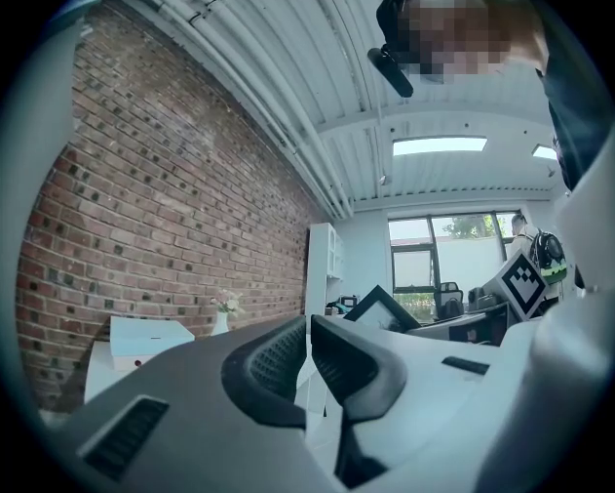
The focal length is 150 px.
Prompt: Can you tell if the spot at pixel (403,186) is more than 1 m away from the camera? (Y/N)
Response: Y.

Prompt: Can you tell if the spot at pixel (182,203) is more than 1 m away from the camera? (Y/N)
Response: N.

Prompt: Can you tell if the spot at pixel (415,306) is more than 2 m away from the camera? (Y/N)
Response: Y.

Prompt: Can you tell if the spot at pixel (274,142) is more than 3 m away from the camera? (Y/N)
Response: N.

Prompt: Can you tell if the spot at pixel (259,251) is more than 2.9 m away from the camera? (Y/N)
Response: N.

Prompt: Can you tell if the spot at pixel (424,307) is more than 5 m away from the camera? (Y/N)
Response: N.

